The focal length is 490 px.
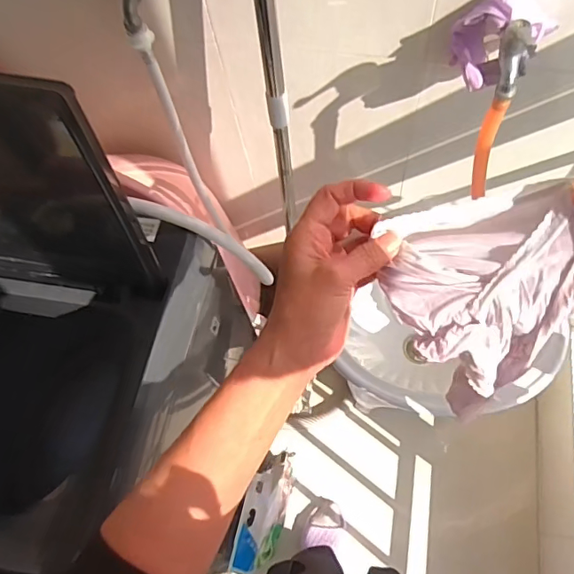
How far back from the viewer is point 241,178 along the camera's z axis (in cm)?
105.4

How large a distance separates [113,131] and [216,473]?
905mm

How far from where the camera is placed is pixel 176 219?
0.612m

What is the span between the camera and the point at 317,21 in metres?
0.652

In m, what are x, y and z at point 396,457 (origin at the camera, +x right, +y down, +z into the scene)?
(0.299, 0.462, 1.358)

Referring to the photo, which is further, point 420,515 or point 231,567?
point 420,515

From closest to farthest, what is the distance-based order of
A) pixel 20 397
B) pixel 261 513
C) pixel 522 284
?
1. pixel 522 284
2. pixel 20 397
3. pixel 261 513

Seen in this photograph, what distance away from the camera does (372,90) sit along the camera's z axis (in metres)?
0.742

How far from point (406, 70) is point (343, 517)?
1.099 m

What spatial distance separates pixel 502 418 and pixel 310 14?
1165 mm

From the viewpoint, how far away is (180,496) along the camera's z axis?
1.080 feet

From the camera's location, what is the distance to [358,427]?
138.7 cm

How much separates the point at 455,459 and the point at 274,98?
1098 mm

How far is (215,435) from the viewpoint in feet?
1.088

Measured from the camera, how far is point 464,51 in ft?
1.997

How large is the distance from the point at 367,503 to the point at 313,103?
103.3 cm

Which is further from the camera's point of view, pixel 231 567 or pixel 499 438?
pixel 499 438

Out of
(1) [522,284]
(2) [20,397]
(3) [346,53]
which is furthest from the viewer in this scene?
(2) [20,397]

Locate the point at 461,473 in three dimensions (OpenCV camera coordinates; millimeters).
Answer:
(468, 495, 1324)

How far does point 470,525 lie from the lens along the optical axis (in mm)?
1279

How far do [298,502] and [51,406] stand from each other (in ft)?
2.164

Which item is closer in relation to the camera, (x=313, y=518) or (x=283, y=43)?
(x=283, y=43)

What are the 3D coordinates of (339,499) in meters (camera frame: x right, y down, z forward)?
(0.141, 0.560, 1.332)
